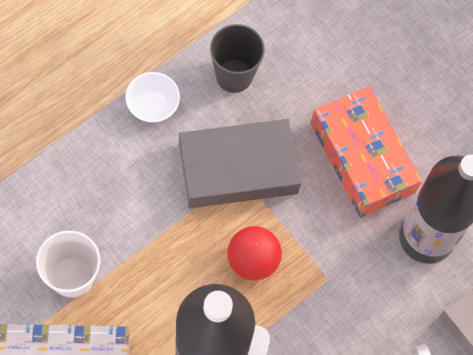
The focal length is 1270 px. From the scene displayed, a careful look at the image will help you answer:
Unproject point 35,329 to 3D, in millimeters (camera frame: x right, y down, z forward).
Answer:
(-291, 220, 1839)

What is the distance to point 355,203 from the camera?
1.955 metres

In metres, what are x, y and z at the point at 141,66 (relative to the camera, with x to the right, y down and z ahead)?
(-0.213, -0.250, 2.854)

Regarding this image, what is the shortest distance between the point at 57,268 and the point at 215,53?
0.411 meters

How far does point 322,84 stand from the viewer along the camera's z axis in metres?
2.036

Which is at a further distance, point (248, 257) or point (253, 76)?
point (253, 76)

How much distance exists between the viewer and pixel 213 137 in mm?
1945

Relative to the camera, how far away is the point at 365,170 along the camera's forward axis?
6.327ft

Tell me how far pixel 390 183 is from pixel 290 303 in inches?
9.31

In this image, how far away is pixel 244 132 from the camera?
195.1cm

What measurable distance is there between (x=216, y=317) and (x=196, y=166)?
62.0 centimetres

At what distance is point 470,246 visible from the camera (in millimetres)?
1955

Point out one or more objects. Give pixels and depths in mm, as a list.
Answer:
- box [239, 163]: 1933 mm

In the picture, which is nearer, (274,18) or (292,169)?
(292,169)

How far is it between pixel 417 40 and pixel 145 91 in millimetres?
452

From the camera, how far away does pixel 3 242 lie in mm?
1921

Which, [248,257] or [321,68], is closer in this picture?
[248,257]

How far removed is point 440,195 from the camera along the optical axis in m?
1.718
